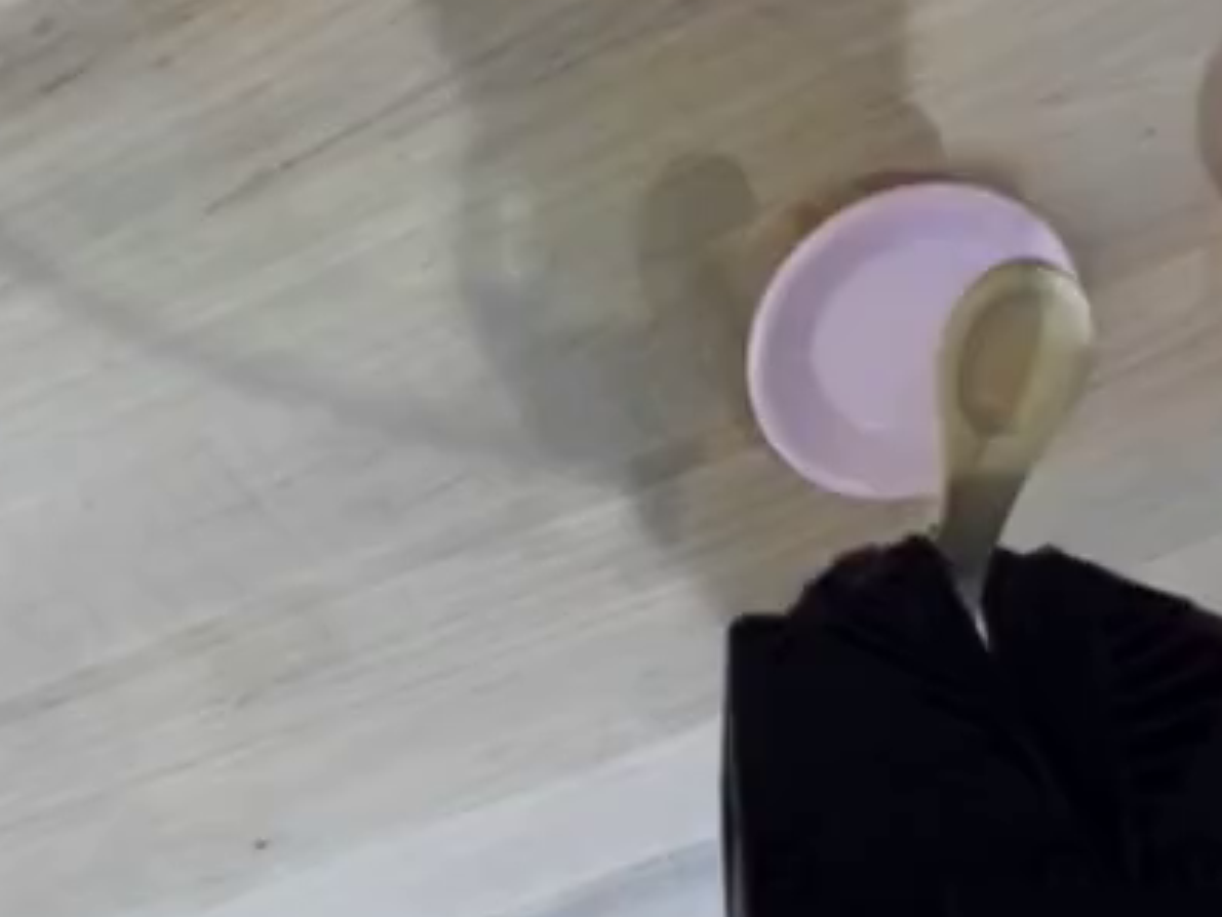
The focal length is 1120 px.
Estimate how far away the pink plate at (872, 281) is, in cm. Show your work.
Actual size: about 7.6 cm
Edge pixels: (802, 471), (975, 188)
Size in pixels = sqrt((975 - 802)^2 + (471 - 188)^2) = 332 px
Depth = focal length * actual size / size in pixels = 1120 * 7.6 / 332 = 25.6 cm
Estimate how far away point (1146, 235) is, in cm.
26.5
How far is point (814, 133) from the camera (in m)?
0.240
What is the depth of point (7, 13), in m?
0.205
